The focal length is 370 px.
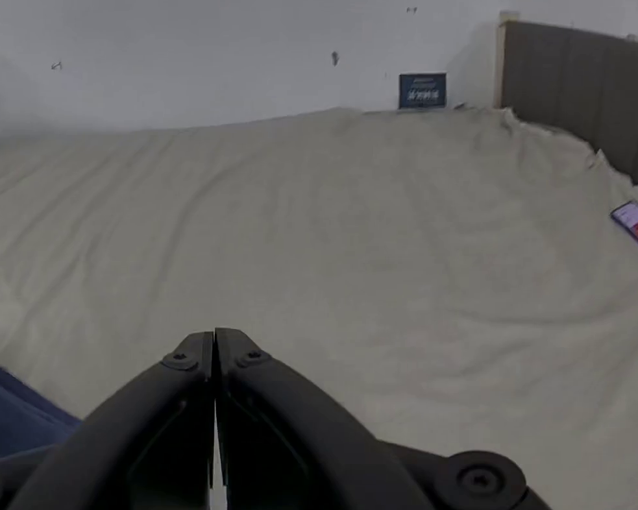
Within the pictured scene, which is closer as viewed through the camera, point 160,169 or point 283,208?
point 283,208

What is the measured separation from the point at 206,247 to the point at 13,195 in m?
0.540

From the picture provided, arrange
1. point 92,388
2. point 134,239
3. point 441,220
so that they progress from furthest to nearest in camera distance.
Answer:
point 441,220, point 134,239, point 92,388

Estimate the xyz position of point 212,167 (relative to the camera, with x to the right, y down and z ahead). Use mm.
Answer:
(-231, -189, 766)

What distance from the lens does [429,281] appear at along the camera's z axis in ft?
1.577

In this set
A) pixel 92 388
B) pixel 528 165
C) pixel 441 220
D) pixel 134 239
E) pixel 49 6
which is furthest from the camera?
pixel 49 6

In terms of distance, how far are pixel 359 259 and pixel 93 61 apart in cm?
111.5

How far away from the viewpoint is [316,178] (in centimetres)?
71.6

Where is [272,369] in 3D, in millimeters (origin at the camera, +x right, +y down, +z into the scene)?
(-10, 28, 87)

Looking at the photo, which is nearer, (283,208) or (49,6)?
(283,208)

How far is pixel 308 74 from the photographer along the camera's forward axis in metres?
1.092

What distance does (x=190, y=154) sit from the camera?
2.745 feet

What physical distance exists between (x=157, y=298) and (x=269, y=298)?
141 millimetres

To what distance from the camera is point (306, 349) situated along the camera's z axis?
0.395 metres

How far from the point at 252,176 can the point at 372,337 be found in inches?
17.42

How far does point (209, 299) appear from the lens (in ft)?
1.459

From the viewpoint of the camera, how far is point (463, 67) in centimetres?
113.6

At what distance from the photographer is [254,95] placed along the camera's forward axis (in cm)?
110.7

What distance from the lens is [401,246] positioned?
53.9 centimetres

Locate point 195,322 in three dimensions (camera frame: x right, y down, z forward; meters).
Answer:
(-0.140, 0.083, 0.413)

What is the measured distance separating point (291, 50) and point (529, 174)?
0.791 meters

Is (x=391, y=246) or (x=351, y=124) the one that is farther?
(x=351, y=124)

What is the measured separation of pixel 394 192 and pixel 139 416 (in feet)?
2.110
